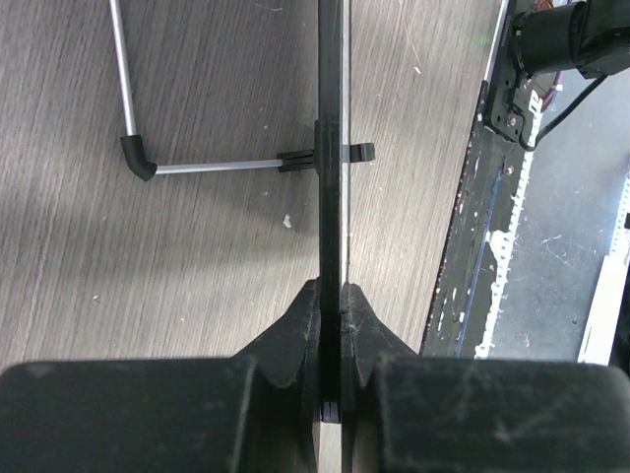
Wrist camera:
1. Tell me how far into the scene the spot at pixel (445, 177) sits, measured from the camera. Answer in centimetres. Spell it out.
Forty-one centimetres.
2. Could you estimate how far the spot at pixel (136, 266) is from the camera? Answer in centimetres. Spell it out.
Twenty-five centimetres.
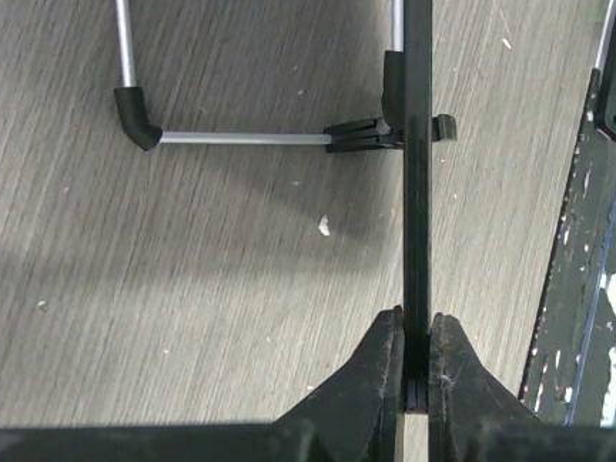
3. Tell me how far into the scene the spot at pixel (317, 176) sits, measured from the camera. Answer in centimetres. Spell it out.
Thirty-two centimetres.
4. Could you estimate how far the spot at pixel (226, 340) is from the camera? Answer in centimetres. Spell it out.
Twenty-nine centimetres.
